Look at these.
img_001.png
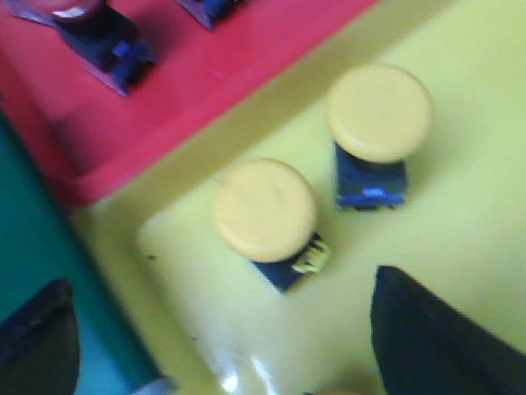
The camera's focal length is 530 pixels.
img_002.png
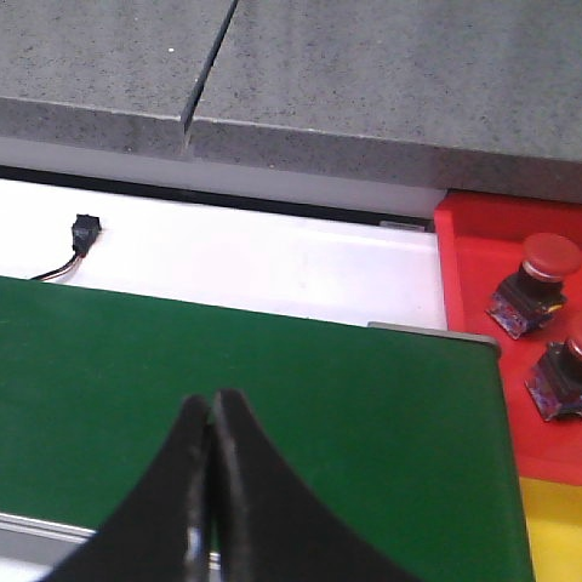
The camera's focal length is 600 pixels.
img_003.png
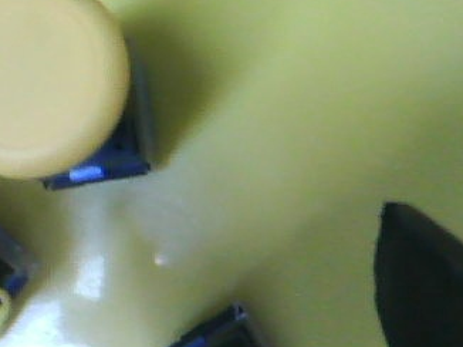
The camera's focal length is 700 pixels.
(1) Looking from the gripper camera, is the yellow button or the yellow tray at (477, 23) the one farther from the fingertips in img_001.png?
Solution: the yellow tray
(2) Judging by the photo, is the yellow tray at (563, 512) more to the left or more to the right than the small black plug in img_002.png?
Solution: right
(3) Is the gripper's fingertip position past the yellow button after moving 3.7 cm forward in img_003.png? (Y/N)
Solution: Y
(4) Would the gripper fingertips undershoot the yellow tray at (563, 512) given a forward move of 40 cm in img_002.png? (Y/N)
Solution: N
